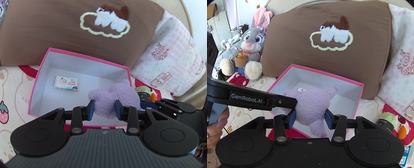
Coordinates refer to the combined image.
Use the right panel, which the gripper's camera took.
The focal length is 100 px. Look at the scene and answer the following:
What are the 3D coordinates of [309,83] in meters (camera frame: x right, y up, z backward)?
(-0.001, 0.026, -0.427)

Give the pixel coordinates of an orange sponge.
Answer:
(402, 132)

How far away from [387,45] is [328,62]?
0.669 feet

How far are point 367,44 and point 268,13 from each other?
1.930ft

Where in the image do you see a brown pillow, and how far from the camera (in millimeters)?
[323,54], 307 millimeters

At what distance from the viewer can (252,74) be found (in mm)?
484

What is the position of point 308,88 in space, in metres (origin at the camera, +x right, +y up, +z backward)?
(-0.003, 0.005, -0.427)

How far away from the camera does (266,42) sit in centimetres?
46.1

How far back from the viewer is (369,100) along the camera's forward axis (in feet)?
1.103

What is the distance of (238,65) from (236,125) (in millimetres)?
336

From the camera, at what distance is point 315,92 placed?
14.1 cm

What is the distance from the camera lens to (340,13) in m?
0.218

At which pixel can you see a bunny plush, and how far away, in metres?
(250, 42), 0.442 metres

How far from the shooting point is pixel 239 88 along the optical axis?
0.232 ft

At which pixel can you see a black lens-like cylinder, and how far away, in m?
(384, 124), 0.211 m

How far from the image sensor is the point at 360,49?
230 mm

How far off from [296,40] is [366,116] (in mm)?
399

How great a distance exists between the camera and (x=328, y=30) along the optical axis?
258mm

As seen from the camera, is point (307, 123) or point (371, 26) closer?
point (307, 123)

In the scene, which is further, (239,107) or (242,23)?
(242,23)

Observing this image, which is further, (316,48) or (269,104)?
(316,48)
